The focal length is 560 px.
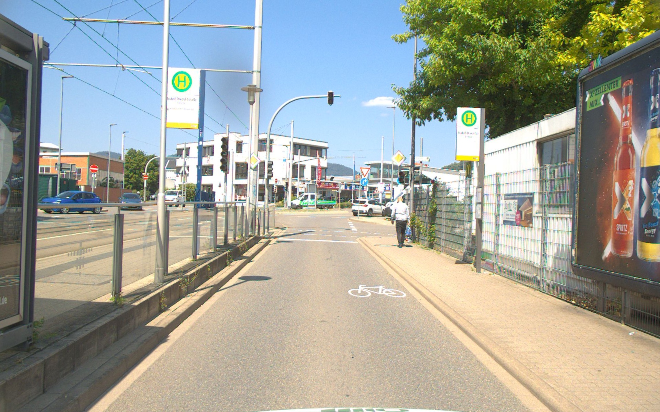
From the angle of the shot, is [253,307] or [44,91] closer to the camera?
[44,91]

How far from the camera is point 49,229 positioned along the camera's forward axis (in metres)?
18.7

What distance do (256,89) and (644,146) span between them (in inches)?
494

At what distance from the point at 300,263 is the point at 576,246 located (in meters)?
7.37

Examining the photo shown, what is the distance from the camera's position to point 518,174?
12251mm

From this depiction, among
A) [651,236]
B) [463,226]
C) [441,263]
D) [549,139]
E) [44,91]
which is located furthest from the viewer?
[463,226]

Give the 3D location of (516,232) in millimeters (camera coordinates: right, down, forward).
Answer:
(3532, 561, 10852)

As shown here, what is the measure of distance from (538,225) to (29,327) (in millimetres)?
8117

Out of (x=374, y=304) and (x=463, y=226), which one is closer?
(x=374, y=304)

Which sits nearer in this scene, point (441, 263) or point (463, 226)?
point (441, 263)

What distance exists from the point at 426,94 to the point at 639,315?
13002mm

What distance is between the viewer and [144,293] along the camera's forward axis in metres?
6.75

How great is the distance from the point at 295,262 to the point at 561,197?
697 centimetres

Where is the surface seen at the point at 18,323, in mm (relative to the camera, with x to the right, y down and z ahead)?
(-2264, 821, 3965)

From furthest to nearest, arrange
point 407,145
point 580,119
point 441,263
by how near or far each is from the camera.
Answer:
point 407,145 > point 441,263 > point 580,119

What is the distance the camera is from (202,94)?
444 inches

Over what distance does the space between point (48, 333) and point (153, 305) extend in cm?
209

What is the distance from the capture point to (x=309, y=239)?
72.2 feet

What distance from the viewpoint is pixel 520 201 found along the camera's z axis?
34.9ft

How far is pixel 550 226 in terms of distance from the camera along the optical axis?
10.5 meters

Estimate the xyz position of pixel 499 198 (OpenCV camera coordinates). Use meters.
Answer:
(3.52, -0.08, 11.89)

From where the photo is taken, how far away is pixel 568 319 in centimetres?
702

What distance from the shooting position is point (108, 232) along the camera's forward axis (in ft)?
61.4
